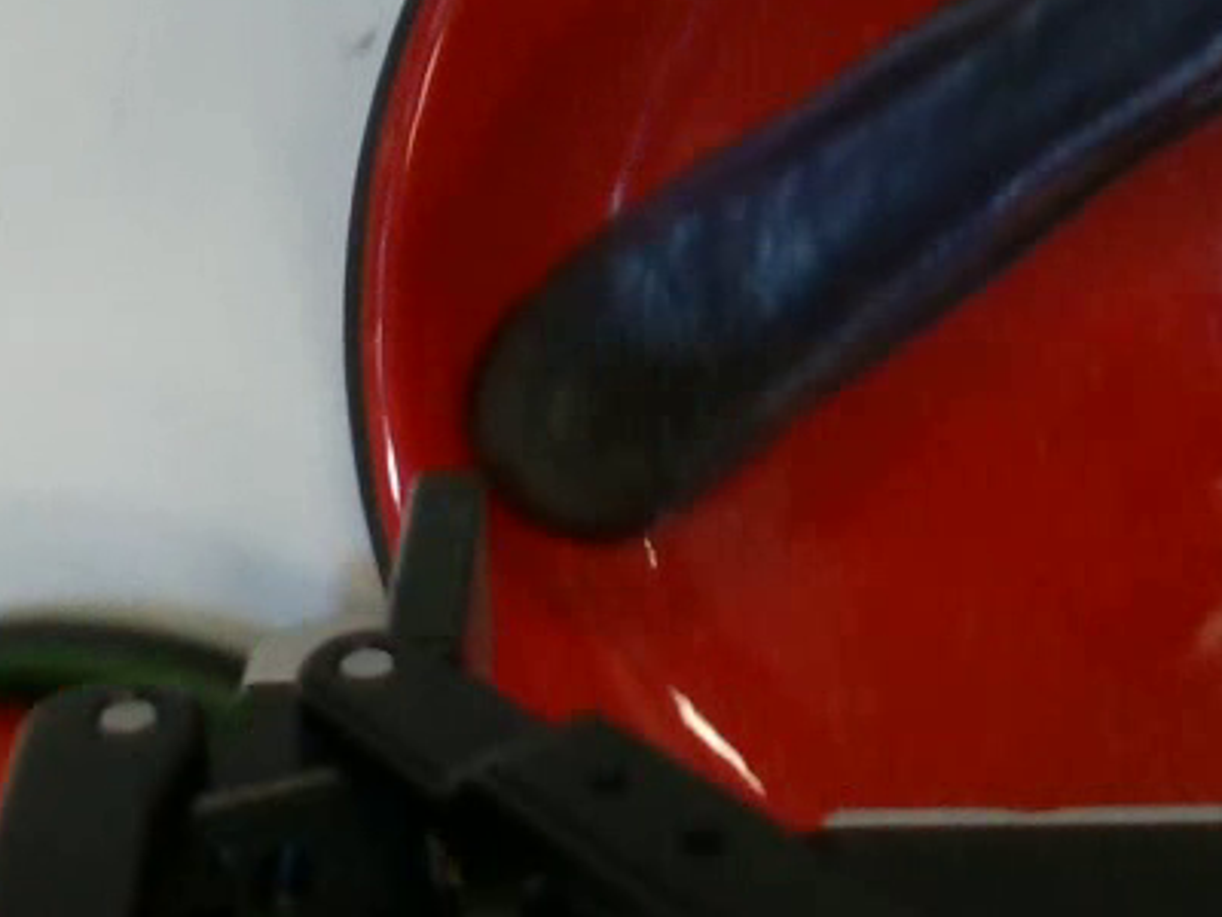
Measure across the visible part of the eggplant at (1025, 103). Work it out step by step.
Actual span ≈ 3.3 cm
Edges: (954, 1), (1090, 197)
Span in pixels = √((1090 - 954)² + (197 - 1)²) = 239 px
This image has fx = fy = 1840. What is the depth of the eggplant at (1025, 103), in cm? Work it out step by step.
Distance from the camera = focal length × actual span / span in pixels = 1840 × 3.3 / 239 = 25.4 cm
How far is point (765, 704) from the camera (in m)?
0.291
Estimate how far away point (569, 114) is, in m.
0.299
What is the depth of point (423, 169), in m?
0.281
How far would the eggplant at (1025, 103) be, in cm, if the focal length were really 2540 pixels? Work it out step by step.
Distance from the camera = focal length × actual span / span in pixels = 2540 × 3.3 / 239 = 35.1 cm
